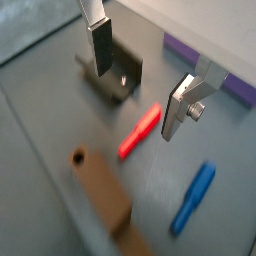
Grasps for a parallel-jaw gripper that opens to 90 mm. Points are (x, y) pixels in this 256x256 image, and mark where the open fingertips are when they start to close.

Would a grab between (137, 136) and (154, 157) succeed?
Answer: No

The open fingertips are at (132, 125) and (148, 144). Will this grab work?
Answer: Yes

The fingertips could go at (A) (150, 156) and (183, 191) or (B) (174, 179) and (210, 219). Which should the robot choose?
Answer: B

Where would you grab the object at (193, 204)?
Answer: [[179, 185], [204, 212]]

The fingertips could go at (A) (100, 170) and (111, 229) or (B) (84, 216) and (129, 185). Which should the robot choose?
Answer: B

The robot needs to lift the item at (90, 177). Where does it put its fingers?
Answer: [[87, 218], [122, 178]]

